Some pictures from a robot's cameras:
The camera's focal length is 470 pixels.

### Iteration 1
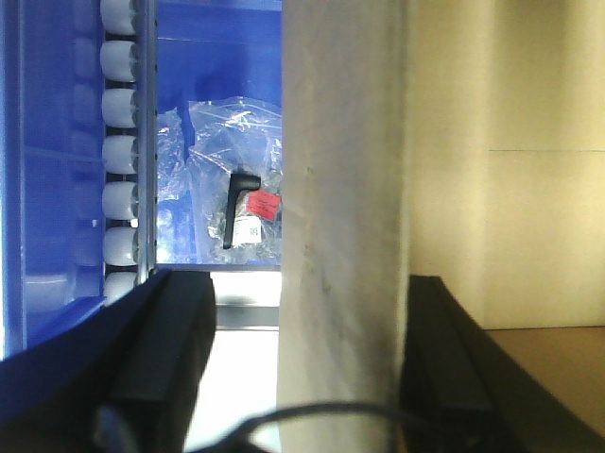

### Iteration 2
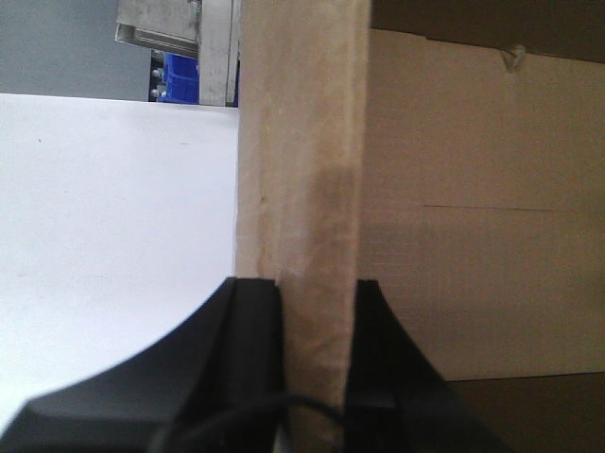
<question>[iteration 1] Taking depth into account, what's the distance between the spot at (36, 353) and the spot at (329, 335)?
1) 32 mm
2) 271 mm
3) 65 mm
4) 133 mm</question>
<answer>3) 65 mm</answer>
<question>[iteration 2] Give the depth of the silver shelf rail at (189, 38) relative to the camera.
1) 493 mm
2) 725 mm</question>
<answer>2) 725 mm</answer>
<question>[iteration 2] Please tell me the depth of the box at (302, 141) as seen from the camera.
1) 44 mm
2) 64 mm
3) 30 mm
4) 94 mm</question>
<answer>4) 94 mm</answer>
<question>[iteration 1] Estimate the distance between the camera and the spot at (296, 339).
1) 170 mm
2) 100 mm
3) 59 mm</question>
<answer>1) 170 mm</answer>
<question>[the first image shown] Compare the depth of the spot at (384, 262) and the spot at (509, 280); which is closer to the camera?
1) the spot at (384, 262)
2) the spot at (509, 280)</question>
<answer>1) the spot at (384, 262)</answer>
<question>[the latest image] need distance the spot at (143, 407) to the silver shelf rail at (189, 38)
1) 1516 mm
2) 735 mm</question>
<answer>2) 735 mm</answer>
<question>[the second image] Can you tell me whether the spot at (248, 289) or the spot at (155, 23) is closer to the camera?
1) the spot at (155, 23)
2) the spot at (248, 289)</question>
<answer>2) the spot at (248, 289)</answer>
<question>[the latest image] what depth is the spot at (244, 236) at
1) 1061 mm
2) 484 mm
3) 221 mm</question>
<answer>3) 221 mm</answer>
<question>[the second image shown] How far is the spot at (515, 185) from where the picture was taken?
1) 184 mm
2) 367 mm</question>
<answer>2) 367 mm</answer>
